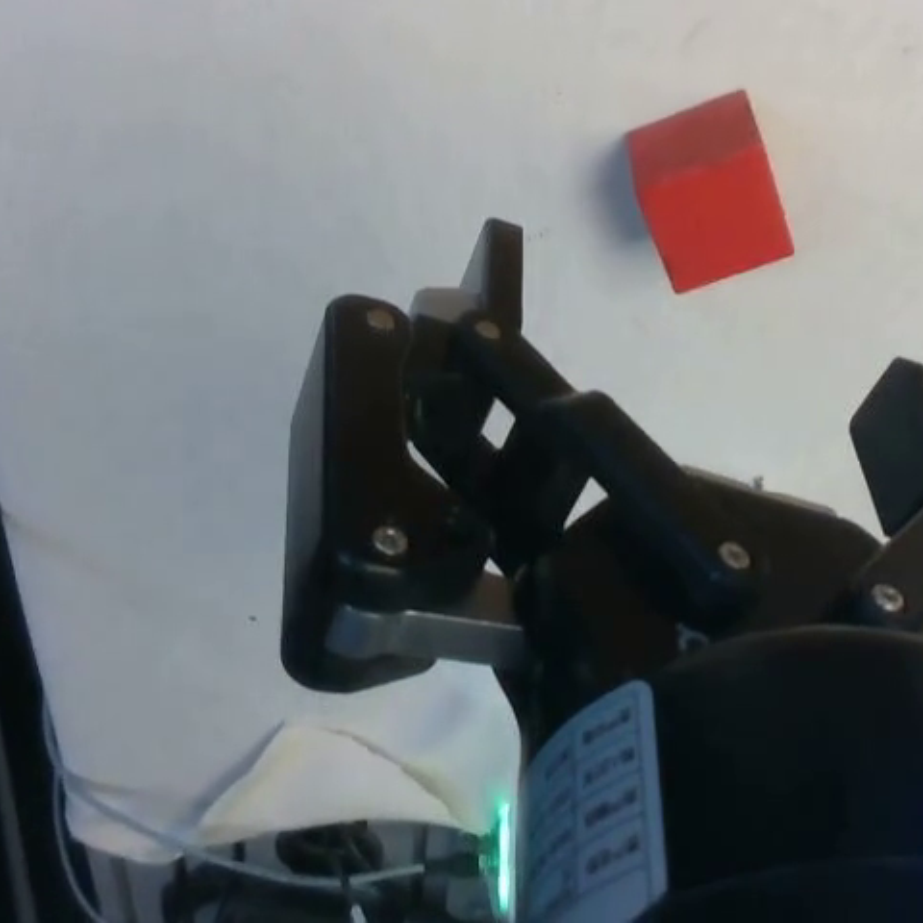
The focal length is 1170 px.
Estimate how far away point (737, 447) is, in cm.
57.3
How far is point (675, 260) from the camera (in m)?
0.452
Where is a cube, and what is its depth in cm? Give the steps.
Location: (706, 189)
Opposite edges: (679, 112), (736, 274)
Apparent size = √((736 - 679)² + (274 - 112)²) = 172 px
Actual size ≈ 6.8 cm
Depth = focal length · actual size / apparent size = 1170 · 6.8 / 172 = 46.3 cm
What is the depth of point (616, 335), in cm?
53.1
